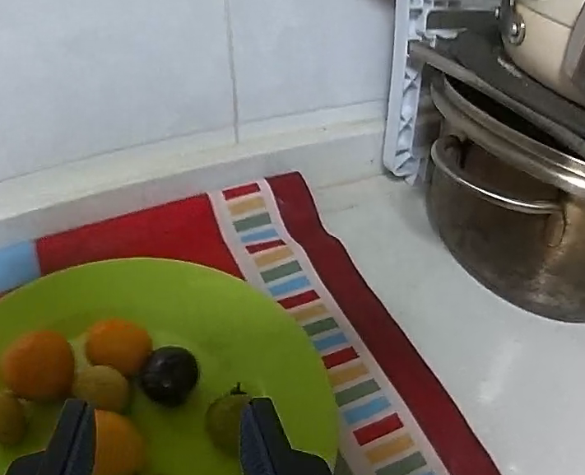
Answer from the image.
> I want to know how far the point at (x=492, y=2) is from the point at (x=297, y=26). Measure in centimeters.
16.0 centimeters.
> Which lies at the greater depth: the point at (x=384, y=426) or the point at (x=216, y=291)?
The point at (x=216, y=291).
> Depth to the point at (x=373, y=394), please. Measure in centimeters.
25.6 centimeters.
> Guess how far the point at (x=375, y=53) is from the lens. Measure in centimeters.
37.4 centimeters.
> What depth does the camera see the point at (x=297, y=26) at (centimeters)?
33.4 centimeters.
